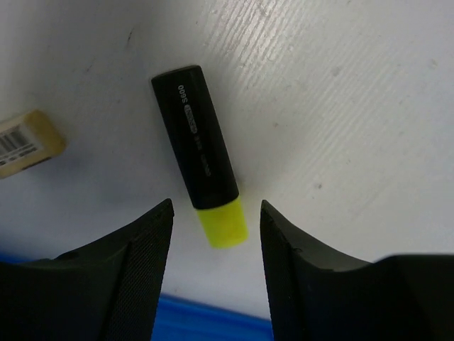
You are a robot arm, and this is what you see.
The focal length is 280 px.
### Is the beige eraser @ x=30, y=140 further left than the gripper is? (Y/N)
Y

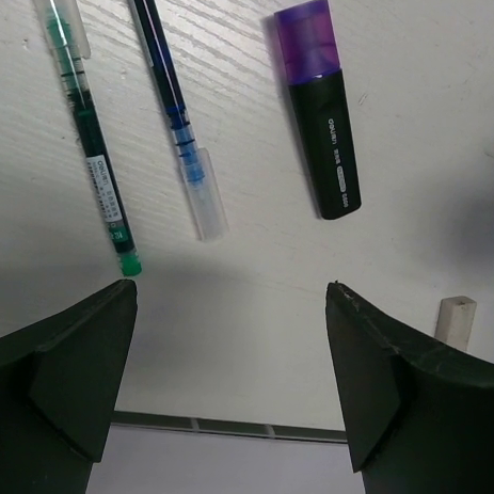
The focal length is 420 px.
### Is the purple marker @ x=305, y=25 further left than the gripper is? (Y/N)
N

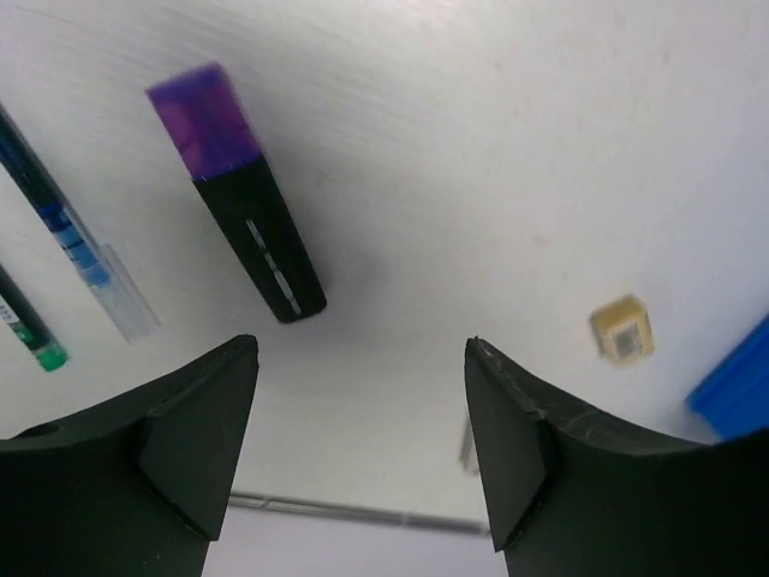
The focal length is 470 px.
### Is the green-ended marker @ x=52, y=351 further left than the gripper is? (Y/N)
Y

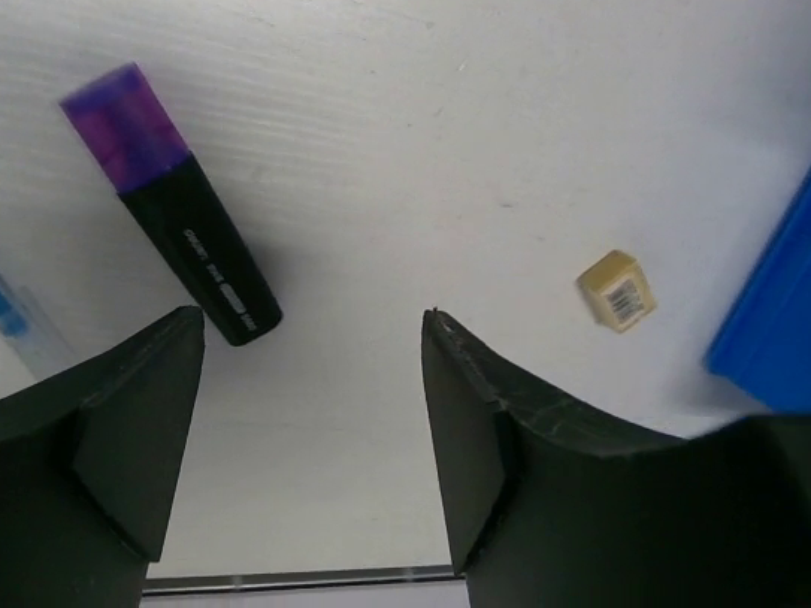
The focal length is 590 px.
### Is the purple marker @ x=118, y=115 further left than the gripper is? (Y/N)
Y

